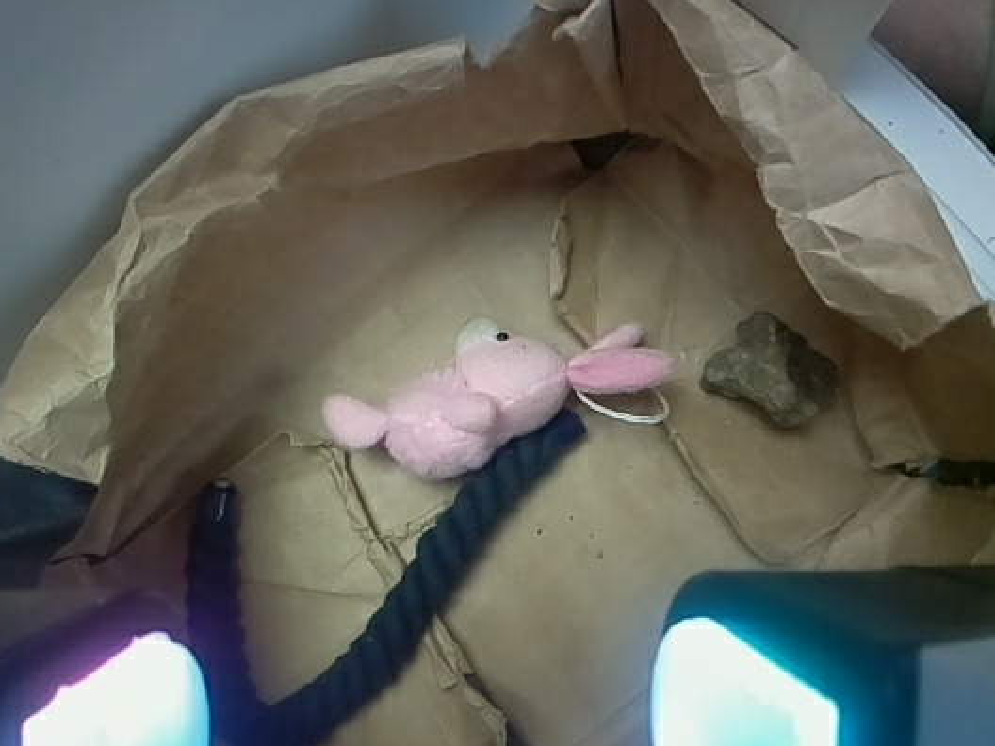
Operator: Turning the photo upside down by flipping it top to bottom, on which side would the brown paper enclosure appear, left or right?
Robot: Left.
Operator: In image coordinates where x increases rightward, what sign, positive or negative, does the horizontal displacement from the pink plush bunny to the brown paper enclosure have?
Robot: Negative.
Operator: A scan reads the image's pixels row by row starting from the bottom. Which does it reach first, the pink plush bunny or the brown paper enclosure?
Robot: The pink plush bunny.
